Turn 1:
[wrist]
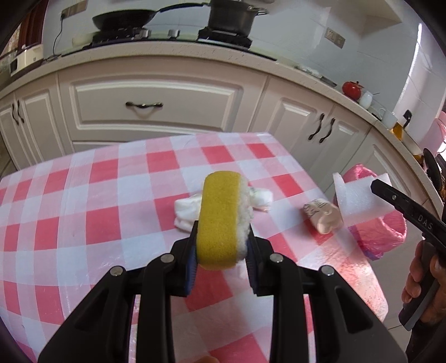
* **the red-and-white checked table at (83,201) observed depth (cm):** 20.8
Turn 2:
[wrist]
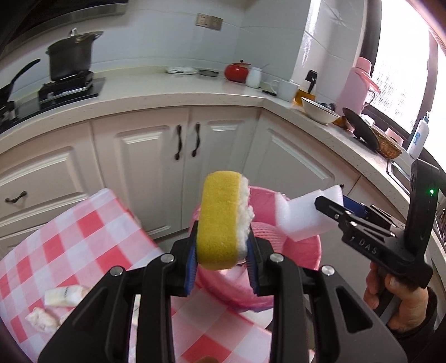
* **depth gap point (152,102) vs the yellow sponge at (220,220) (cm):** 27.5
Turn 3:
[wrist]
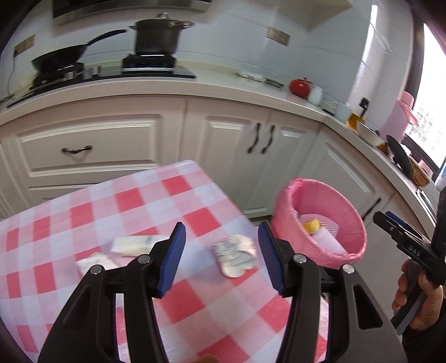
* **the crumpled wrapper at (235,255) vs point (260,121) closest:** crumpled wrapper at (235,255)
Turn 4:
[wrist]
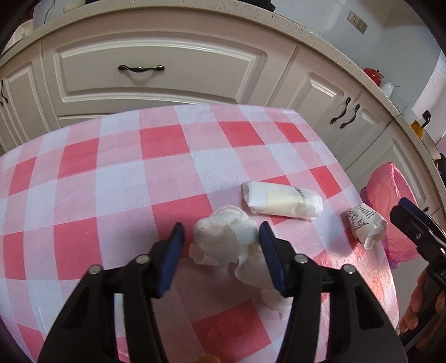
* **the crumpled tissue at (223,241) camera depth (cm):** 11.2
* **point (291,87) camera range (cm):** 40.7
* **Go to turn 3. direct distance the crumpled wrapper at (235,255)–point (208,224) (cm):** 10.7
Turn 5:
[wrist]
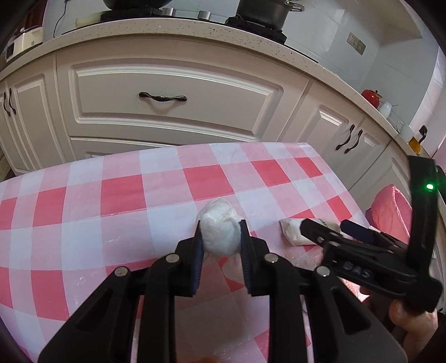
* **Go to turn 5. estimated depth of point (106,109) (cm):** 38.3
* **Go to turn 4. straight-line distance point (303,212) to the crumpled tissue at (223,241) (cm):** 10.0
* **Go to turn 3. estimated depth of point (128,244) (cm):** 22.4
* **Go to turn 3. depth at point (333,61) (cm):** 67.4
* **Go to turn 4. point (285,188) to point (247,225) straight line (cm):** 7.6
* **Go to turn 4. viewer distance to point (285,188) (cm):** 17.3
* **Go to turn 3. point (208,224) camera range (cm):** 32.7
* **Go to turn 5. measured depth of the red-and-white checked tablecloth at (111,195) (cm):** 17.6
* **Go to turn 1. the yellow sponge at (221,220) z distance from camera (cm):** 10.0
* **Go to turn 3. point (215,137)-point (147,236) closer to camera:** point (147,236)
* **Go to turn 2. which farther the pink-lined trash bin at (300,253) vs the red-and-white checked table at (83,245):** pink-lined trash bin
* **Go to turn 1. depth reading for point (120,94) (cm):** 42.8
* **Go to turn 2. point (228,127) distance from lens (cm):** 61.8
